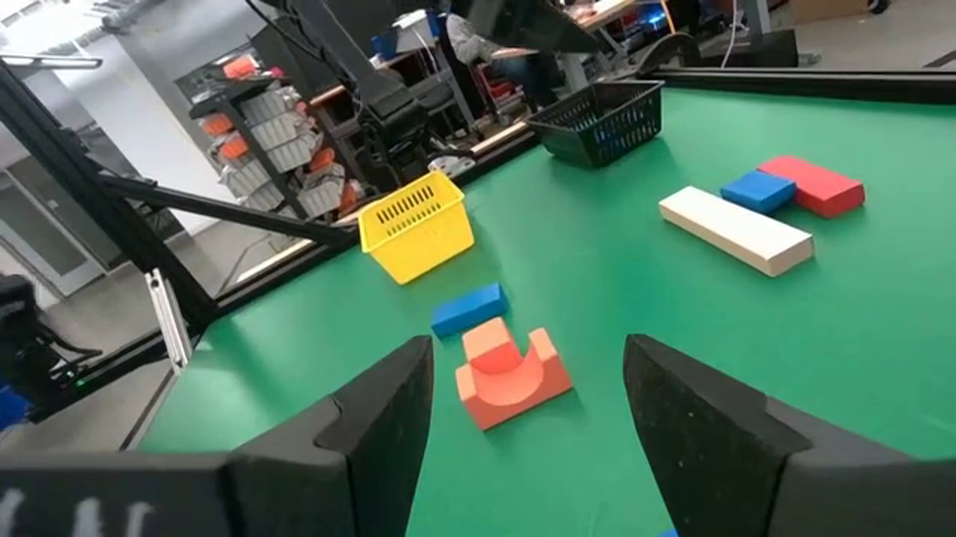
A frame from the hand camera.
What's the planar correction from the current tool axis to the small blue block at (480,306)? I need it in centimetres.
The alignment correction needed for the small blue block at (480,306) in the gripper's frame is 1.1 centimeters to the left and 10.5 centimeters down.

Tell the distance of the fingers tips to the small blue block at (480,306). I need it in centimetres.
The straight-line distance between the gripper tips and the small blue block at (480,306) is 27.3 centimeters.

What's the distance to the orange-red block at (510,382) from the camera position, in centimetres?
The distance between the lens and the orange-red block at (510,382) is 29.1 centimeters.

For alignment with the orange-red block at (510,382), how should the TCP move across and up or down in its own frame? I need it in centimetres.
To line the gripper up with the orange-red block at (510,382) in its own frame, it should move 0.7 centimeters to the right and 11.0 centimeters down.

